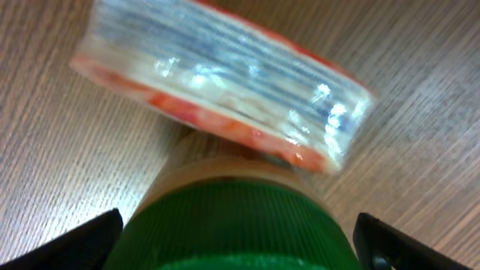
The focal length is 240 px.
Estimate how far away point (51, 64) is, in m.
0.11
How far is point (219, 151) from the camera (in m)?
0.10
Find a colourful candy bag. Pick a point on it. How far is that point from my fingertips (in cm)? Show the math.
Where the fingertips would meet: at (237, 223), depth ≈ 9.5 cm
Colourful candy bag: at (172, 52), depth ≈ 9.9 cm
Forward = object depth − fingertip depth = 9.9 − 9.5 = 0.4 cm
Right of the fingertips ≈ -2.6 cm
Down from the fingertips ≈ -6.8 cm
Straight-line distance = √(forward² + right² + down²) = √(0.4² + (-2.6)² + (-6.8)²) = 7.3 cm
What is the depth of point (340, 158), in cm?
12.3
